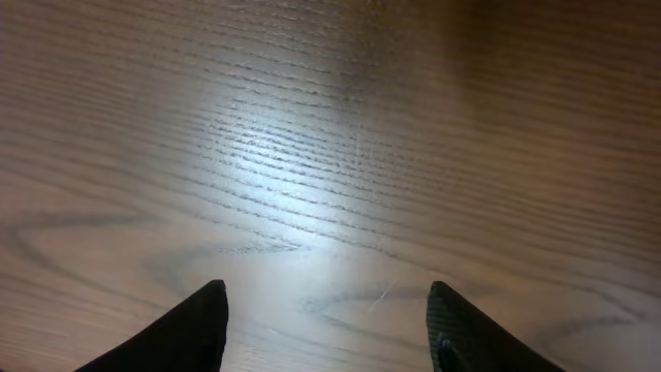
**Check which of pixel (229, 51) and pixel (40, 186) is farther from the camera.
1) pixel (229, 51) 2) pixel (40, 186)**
2

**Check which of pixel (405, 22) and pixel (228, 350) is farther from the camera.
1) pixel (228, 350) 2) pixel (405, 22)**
1

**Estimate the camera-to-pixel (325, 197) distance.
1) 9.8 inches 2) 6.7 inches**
2

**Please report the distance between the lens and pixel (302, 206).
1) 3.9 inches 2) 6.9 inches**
2

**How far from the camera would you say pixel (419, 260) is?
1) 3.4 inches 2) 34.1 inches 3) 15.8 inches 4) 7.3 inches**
4

